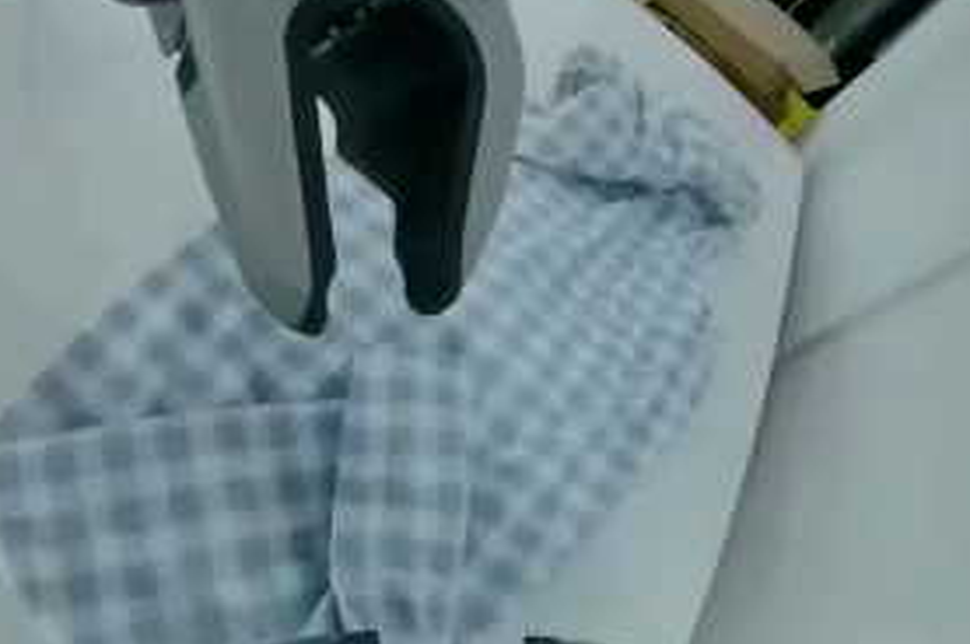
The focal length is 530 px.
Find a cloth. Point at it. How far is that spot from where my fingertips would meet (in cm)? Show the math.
Where the fingertips would meet: at (422, 634), depth ≈ 10.7 cm
Cloth: at (211, 484), depth ≈ 19.0 cm
Ahead = object depth - fingertip depth = 19.0 - 10.7 = 8.3 cm
Right of the fingertips ≈ -8.6 cm
Down from the fingertips ≈ -1.5 cm
Distance = √(ahead² + right² + down²) = √(8.3² + (-8.6)² + (-1.5)²) = 12.0 cm
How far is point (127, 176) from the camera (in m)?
0.228
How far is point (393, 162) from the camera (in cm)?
17.2
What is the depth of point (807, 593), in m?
0.281
